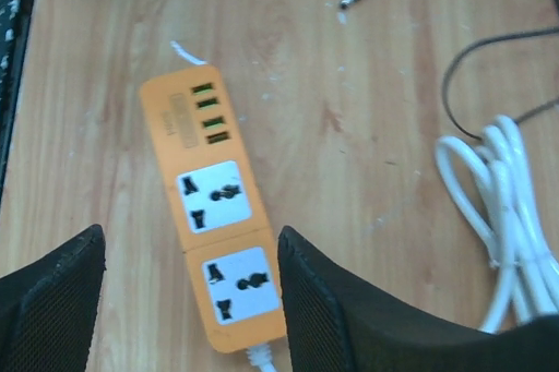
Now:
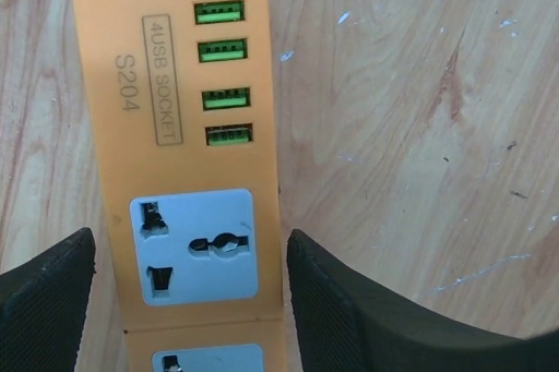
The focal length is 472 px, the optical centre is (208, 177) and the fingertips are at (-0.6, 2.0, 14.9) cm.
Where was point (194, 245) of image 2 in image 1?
[213, 195]
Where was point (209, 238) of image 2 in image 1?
[219, 189]
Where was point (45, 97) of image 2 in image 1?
[125, 160]
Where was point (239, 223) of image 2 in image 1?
[232, 177]
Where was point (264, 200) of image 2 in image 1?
[243, 164]
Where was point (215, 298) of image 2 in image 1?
[230, 222]
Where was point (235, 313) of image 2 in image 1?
[243, 228]
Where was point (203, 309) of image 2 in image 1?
[225, 229]
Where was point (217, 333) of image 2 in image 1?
[235, 243]
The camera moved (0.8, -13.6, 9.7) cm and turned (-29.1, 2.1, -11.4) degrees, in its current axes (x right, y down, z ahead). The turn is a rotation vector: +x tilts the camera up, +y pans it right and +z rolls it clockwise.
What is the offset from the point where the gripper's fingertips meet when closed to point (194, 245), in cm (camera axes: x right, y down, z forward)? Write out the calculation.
Same point in image 1: (213, 195)
Lens distortion: small
Corrected for the turn = (213, 195) rotated by (29.1, -2.1, 11.4) degrees = (217, -62)
Parallax in y = -62 - 245 = -307 px
Pixels from centre = -62 - 177 = -239 px
Depth = (focal length * move down - pixels from centre * move ahead) / parallax = (472 * (-13.6) - (-239) * 9.7) / (-307) = (-6419.2 - (-2318.3)) / (-307) = -4100.9 / (-307) = 13.4 cm
Right of the camera = (x - centre x) * depth / focal length = (194 - 208) * 13.4 / 472 = -0.4 cm
Down from the camera = (y - centre y) * depth / focal length = (245 - 177) * 13.4 / 472 = 1.9 cm
From the fingertips = (right, down, depth) - fingertips = (-0.4, 1.9, 13.4) - (-0.6, 2.0, 14.9) = (0.2, -0.1, -1.5) cm
Would the fingertips close on that exact spot? maybe
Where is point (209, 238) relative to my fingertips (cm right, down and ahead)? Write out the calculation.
Same point in image 1: (219, 189)
Lens distortion: small
Corrected for the turn = (219, 189) rotated by (29.1, -2.1, 11.4) degrees = (225, -68)
Parallax in y = -68 - 238 = -306 px
Pixels from centre = -68 - 177 = -245 px
Depth = (focal length * move down - pixels from centre * move ahead) / parallax = (472 * (-13.6) - (-245) * 9.7) / (-306) = (-6419.2 - (-2376.5)) / (-306) = -4042.7 / (-306) = 13.2 cm
Right of the camera = (x - centre x) * depth / focal length = (209 - 208) * 13.2 / 472 = 0.0 cm
Down from the camera = (y - centre y) * depth / focal length = (238 - 177) * 13.2 / 472 = 1.7 cm
From the fingertips = (right, down, depth) - fingertips = (0.0, 1.7, 13.2) - (-0.6, 2.0, 14.9) = (0.6, -0.3, -1.7) cm
Would the fingertips close on that exact spot? maybe
